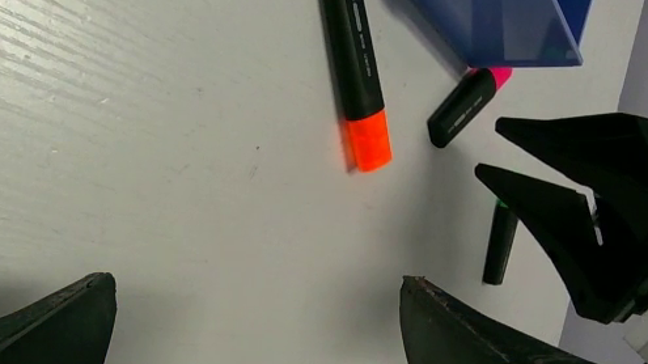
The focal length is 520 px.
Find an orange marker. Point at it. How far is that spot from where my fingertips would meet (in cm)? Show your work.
Where the fingertips would meet: pixel (254, 288), depth ≈ 14.9 cm
Orange marker: pixel (358, 73), depth ≈ 27.3 cm
Ahead = object depth - fingertip depth = 27.3 - 14.9 = 12.4 cm
Right of the fingertips ≈ 5.1 cm
Down from the fingertips ≈ -10.0 cm
Straight-line distance = sqrt(ahead^2 + right^2 + down^2) = sqrt(12.4^2 + 5.1^2 + (-10.0)^2) = 16.7 cm
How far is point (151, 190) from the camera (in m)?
0.21
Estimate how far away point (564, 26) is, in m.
0.30
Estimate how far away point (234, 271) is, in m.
0.25
